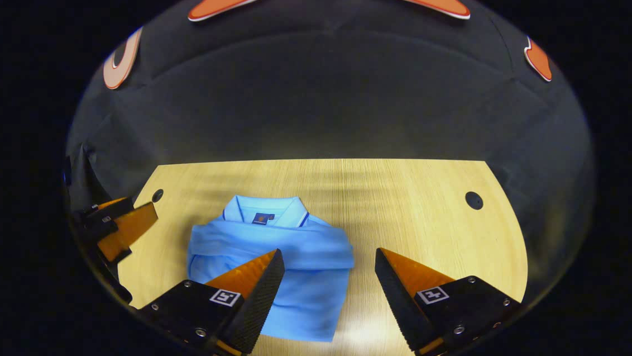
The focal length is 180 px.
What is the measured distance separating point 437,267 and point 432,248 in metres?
0.041

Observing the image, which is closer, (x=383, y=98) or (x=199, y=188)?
(x=383, y=98)

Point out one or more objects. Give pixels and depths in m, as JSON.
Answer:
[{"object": "small dark label", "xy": [263, 217], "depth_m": 0.312}, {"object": "counter", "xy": [413, 207], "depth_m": 0.295}]

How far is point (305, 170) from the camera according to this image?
39.6 centimetres

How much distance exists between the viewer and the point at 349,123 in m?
0.318

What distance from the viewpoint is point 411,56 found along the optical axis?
0.564ft

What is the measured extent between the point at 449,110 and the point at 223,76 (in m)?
0.409

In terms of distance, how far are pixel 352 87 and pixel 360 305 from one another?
0.368 m

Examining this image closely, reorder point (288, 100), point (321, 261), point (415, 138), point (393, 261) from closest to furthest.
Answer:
point (393, 261)
point (321, 261)
point (288, 100)
point (415, 138)

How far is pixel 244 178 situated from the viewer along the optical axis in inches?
15.60

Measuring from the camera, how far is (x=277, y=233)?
0.280m

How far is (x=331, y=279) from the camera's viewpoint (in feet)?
0.724

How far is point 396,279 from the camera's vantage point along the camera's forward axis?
0.282 feet

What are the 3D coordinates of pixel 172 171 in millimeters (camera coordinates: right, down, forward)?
(-467, -24, 446)

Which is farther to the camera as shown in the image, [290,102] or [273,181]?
[273,181]

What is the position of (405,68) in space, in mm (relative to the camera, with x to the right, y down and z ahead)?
(129, -185, 194)

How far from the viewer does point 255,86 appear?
0.821 ft

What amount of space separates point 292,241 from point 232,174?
0.252 metres
